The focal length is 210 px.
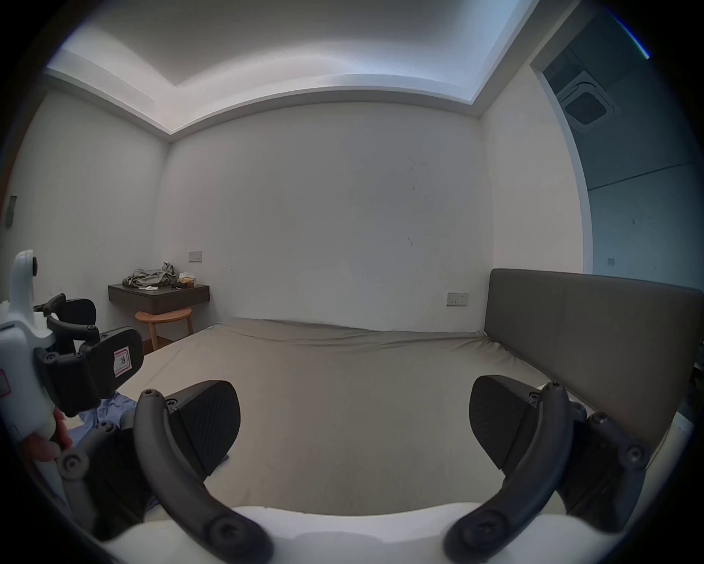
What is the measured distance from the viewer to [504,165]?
1.09 metres

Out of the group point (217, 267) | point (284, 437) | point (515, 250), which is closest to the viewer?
point (284, 437)

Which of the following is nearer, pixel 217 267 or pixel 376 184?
pixel 376 184

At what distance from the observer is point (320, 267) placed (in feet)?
4.81

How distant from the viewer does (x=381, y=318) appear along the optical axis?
1.46 m

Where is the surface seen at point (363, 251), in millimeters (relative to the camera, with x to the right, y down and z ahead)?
(86, -215, 1434)

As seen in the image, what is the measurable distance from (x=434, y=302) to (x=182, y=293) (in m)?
1.88

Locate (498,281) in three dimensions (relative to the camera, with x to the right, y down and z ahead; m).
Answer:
(1.024, -0.007, 1.225)

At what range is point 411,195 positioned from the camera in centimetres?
137.7

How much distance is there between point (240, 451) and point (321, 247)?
4.203 ft

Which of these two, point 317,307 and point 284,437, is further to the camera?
point 317,307

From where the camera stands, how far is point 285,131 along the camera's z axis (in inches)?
55.18

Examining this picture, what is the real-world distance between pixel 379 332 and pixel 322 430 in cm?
96.7

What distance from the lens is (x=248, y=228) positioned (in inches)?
58.42

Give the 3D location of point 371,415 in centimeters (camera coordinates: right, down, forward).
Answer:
(6.4, 42.6, 58.0)

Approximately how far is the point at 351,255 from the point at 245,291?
2.907 feet

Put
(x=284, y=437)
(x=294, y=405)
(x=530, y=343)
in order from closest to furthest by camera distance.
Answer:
(x=284, y=437) → (x=294, y=405) → (x=530, y=343)

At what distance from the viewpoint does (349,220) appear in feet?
4.67

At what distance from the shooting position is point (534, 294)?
0.84 m

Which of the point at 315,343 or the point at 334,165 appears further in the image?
the point at 334,165

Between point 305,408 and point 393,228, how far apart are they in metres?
1.21

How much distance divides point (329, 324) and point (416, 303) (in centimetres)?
64.6

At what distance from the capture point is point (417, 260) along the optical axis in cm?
141.2
